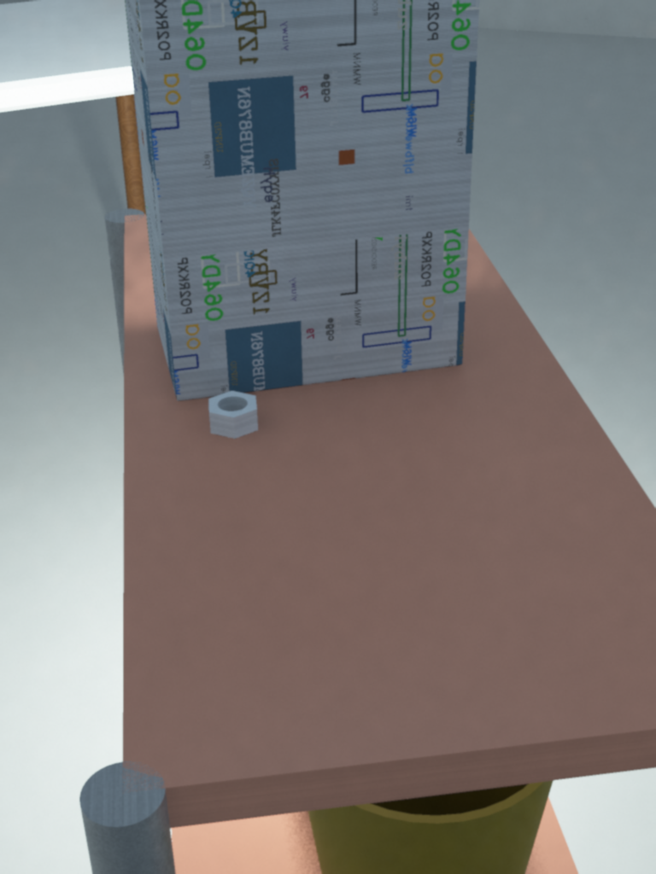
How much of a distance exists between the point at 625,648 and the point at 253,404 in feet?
0.506

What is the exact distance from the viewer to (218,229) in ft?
1.296

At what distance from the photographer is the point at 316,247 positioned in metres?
0.406

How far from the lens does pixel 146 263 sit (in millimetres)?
533

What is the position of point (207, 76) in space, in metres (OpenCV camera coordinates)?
(-0.037, -0.111, 0.369)

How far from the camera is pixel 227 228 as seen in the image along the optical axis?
39.6cm

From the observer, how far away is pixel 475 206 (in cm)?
222.2

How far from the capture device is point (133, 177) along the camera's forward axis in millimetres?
1783

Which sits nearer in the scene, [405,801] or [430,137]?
[430,137]

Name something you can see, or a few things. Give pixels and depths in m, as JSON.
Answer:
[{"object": "nut", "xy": [233, 414], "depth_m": 0.399}]

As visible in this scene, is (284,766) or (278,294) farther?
(278,294)

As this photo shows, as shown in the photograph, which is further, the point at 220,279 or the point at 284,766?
the point at 220,279

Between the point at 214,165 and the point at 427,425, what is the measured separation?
111 millimetres

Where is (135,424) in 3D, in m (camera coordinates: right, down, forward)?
(-0.066, -0.004, 0.412)

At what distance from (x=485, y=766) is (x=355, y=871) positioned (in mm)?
129

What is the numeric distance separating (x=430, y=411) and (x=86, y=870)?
2.260ft

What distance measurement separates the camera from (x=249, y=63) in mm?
370

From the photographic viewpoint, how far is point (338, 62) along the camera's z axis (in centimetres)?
37.6
